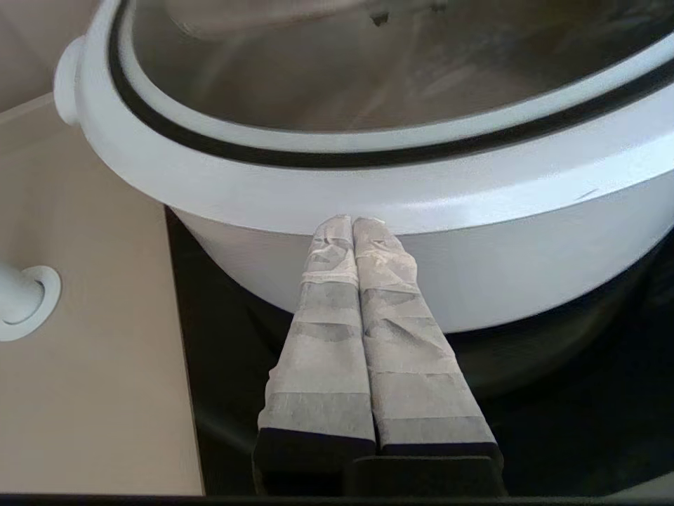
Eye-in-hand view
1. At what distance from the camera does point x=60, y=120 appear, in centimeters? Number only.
41
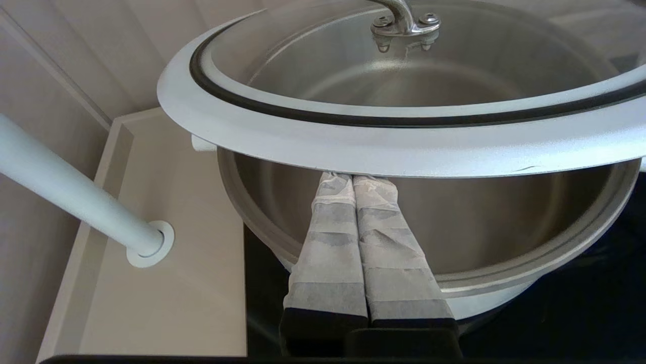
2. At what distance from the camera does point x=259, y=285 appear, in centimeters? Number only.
33
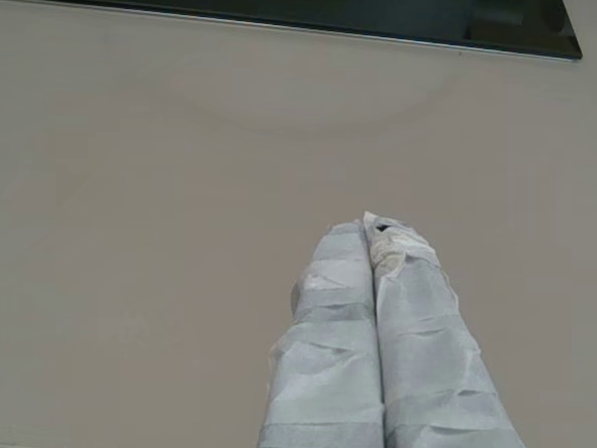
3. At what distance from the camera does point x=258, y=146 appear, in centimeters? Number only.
34
